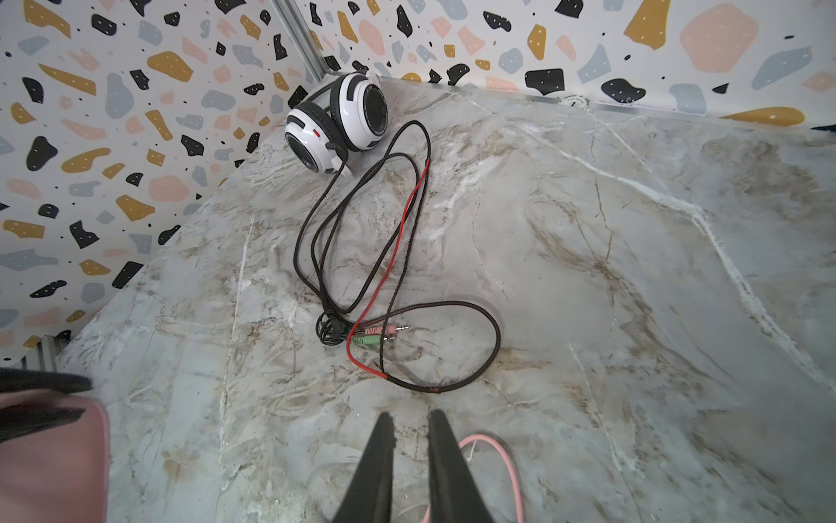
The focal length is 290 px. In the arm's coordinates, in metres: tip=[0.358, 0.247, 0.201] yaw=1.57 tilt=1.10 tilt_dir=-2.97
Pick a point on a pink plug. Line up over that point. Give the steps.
Pink plug: pixel (393, 329)
Going straight down, the gripper lands at: (480, 455)
Error right in the picture: about -0.074 m
Error up in the picture: about 0.106 m
Picture right, in the arm's axes = (cos(yaw), sin(yaw)) = (cos(1.57), sin(1.57)) = (0.001, 1.000)
Picture up, in the arm's axes = (-sin(yaw), cos(yaw)) = (-1.000, 0.001)
Move = error right * picture right + error up * picture up = -0.074 * (0.001, 1.000) + 0.106 * (-1.000, 0.001) = (-0.106, -0.074) m
New position = tip + move = (0.358, 0.247) + (-0.106, -0.074) = (0.252, 0.173) m
Length of the move = sqrt((-0.106)^2 + (-0.074)^2) = 0.129 m
Already lined up (within 0.02 m)? 0.129 >= 0.02, so no
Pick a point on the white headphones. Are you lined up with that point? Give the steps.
White headphones: pixel (320, 137)
Going straight down, the gripper lands at: (480, 455)
Error right in the picture: about -0.159 m
Error up in the picture: about 0.353 m
Picture right, in the arm's axes = (cos(yaw), sin(yaw)) = (cos(1.57), sin(1.57)) = (0.001, 1.000)
Picture up, in the arm's axes = (-sin(yaw), cos(yaw)) = (-1.000, 0.001)
Move = error right * picture right + error up * picture up = -0.159 * (0.001, 1.000) + 0.353 * (-1.000, 0.001) = (-0.353, -0.159) m
New position = tip + move = (0.358, 0.247) + (-0.353, -0.159) = (0.005, 0.088) m
Length of the move = sqrt((-0.353)^2 + (-0.159)^2) = 0.387 m
Lined up (within 0.02 m)? 0.387 >= 0.02, so no
